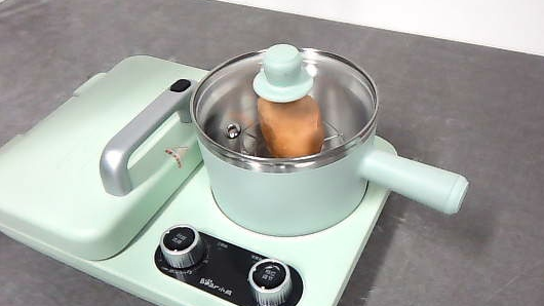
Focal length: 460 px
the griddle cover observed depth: 42.0cm
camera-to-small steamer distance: 36.4cm
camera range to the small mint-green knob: 35.4cm
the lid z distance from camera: 36.3cm
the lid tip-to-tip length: 15.4cm
